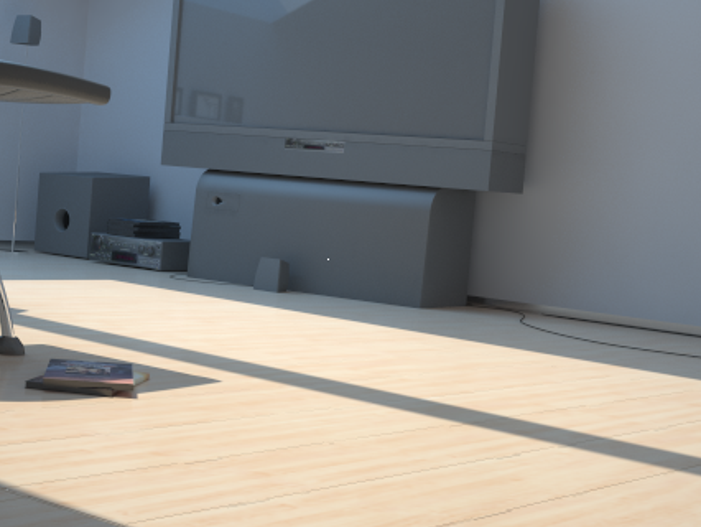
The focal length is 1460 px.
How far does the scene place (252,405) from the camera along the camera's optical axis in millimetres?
3078

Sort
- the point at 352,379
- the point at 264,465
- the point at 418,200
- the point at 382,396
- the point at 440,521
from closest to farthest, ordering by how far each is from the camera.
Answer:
the point at 440,521 < the point at 264,465 < the point at 382,396 < the point at 352,379 < the point at 418,200

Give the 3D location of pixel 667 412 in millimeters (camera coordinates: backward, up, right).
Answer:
(-3532, -355, 754)

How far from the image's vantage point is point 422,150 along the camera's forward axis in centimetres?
596

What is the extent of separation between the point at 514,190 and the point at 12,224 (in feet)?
9.47

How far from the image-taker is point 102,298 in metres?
5.18

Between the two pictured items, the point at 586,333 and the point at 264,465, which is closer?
the point at 264,465

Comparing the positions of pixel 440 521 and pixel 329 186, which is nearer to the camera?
pixel 440 521

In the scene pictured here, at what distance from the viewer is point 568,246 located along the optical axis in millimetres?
6051

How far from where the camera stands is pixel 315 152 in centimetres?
624

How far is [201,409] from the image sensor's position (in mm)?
2978

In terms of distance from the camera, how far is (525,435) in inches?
118

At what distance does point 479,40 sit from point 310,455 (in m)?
3.52

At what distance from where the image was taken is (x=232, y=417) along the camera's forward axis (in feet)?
9.55

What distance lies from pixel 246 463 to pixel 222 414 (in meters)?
0.49

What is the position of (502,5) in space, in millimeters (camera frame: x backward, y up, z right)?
(-5768, 1013, 596)

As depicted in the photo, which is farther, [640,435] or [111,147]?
[111,147]

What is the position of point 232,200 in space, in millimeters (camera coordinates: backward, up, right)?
(-6442, 281, -522)

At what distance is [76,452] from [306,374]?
1.27m

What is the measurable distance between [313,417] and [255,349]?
1.08 metres

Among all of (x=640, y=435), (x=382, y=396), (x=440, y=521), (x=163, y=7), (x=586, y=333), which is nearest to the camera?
(x=440, y=521)

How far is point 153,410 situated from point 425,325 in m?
2.41

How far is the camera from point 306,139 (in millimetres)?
6267
